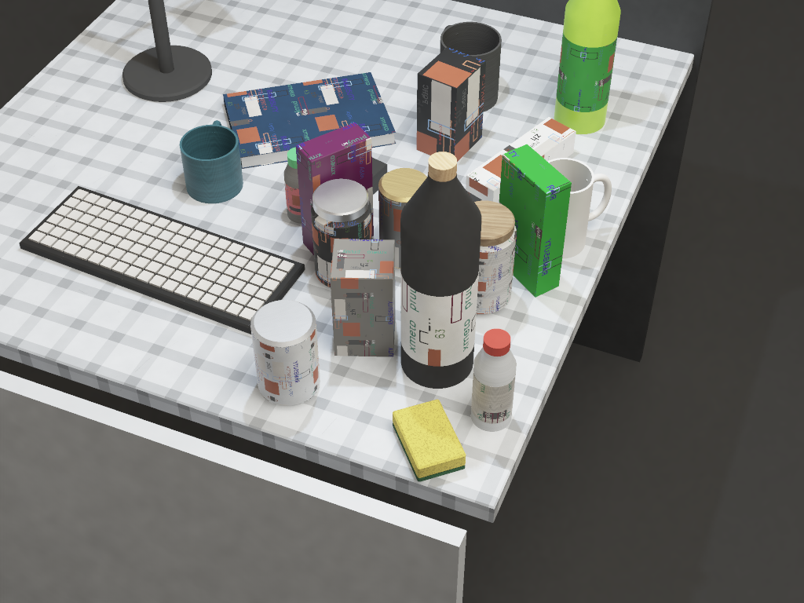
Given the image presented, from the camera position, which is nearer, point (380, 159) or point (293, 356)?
point (293, 356)

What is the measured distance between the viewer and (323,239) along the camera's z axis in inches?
61.35

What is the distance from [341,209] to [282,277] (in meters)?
0.139

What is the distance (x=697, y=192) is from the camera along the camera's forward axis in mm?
2859

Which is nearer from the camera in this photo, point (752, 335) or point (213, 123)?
point (213, 123)

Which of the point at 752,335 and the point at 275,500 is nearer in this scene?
the point at 275,500

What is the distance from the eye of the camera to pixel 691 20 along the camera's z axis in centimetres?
195.0

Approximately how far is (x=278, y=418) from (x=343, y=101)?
0.589m

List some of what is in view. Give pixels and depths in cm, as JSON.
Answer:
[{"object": "can", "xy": [286, 352], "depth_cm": 141.1}, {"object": "box", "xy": [363, 297], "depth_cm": 146.4}]

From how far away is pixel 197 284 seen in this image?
1602mm

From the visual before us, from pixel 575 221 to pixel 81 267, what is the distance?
0.640 meters

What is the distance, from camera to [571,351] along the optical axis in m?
2.518

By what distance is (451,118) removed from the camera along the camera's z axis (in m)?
1.740

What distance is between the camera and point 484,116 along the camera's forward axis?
6.152 feet

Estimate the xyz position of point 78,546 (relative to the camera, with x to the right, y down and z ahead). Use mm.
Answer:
(-387, 293, 1510)

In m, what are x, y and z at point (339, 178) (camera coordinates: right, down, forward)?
(-0.078, -0.154, 1.585)

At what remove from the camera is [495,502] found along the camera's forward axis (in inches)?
54.55

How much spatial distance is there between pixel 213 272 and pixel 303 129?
30.9 centimetres
